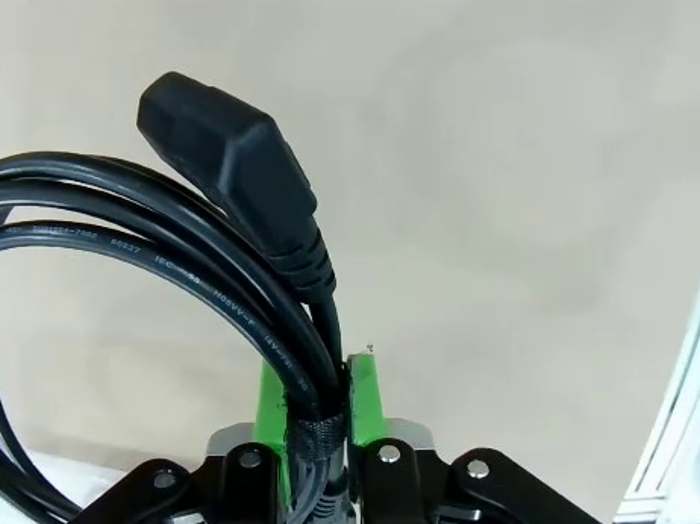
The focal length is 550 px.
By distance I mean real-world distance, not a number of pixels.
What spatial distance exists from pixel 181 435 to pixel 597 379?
31.6cm

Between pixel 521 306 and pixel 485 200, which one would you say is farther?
pixel 521 306

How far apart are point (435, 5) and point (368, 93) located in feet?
0.190

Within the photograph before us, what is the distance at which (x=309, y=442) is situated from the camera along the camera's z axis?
134 millimetres

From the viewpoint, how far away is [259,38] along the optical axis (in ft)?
0.889

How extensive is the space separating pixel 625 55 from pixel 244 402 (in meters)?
0.333

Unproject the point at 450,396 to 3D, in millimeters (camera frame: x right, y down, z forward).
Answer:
(68, 90, 358)

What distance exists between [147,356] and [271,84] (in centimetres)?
22.0

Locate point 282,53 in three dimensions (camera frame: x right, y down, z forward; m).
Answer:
(-0.035, -0.109, 0.274)

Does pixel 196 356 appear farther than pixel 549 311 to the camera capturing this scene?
Yes

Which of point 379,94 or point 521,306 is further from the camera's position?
point 521,306

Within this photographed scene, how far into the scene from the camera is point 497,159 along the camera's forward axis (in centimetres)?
28.4

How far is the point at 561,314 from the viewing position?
320 millimetres

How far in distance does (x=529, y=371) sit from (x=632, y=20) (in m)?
0.222

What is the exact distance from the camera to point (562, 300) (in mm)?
316

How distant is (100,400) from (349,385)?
35.5cm

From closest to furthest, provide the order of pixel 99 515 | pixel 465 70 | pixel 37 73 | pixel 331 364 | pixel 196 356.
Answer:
pixel 99 515 → pixel 331 364 → pixel 465 70 → pixel 37 73 → pixel 196 356

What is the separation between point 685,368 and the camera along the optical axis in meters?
0.493

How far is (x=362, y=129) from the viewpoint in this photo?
0.940 feet

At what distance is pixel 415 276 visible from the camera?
321mm

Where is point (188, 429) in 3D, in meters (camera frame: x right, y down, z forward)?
(-0.126, 0.133, 0.409)

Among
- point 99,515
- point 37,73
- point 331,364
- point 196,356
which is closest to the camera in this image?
point 99,515

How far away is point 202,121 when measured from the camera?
98 mm
